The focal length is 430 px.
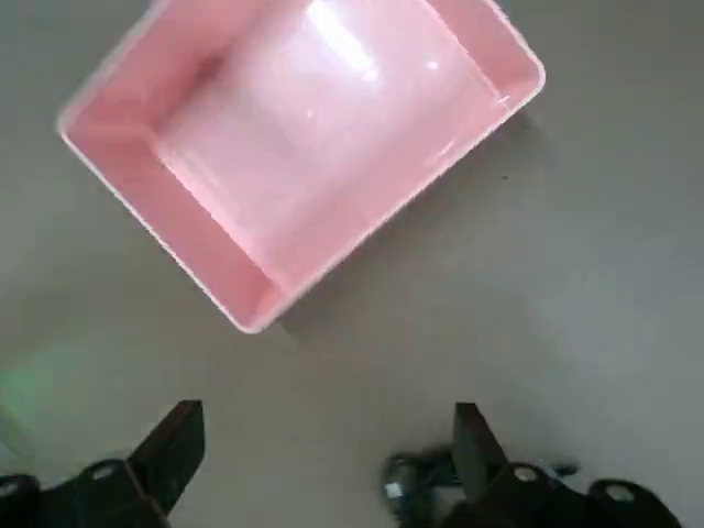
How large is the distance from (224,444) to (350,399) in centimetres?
17.1

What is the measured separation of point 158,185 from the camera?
1.342ft

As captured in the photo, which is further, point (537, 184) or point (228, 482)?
point (228, 482)

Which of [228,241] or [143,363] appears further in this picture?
[143,363]

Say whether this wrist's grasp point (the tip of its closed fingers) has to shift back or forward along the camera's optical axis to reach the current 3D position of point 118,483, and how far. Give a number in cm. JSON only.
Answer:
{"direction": "back", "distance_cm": 6.4}

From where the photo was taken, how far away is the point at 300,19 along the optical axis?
0.397m

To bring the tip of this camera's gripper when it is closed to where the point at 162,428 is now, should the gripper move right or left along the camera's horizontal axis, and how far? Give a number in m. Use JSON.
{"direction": "left", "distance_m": 0.045}

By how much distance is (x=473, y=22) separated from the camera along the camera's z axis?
0.353 m

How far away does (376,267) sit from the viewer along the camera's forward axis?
0.445 m

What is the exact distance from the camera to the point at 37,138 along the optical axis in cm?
45.3

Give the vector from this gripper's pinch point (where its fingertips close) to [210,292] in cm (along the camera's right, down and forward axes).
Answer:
(-11.7, -3.1, 21.8)

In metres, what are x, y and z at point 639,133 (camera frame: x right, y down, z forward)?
(0.260, -0.124, 0.385)

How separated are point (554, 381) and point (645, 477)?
0.506ft

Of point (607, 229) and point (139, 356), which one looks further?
point (139, 356)

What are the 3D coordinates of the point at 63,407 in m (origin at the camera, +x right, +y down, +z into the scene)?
(-0.366, 0.173, 0.532)

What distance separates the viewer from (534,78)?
0.315 metres

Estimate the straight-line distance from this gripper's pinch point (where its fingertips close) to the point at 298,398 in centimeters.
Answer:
35.6

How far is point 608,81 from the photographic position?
0.378 meters

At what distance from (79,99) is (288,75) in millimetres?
184

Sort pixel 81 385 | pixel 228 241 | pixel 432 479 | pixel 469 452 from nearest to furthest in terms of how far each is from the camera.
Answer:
pixel 469 452 → pixel 228 241 → pixel 432 479 → pixel 81 385

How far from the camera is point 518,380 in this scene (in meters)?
0.457

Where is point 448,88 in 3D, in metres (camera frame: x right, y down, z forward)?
(0.088, -0.169, 0.396)

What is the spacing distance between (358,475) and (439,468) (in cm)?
9.9

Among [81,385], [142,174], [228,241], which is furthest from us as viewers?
[81,385]

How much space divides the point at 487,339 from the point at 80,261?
460mm

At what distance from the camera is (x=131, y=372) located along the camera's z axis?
20.02 inches

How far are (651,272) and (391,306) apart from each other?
0.843 feet
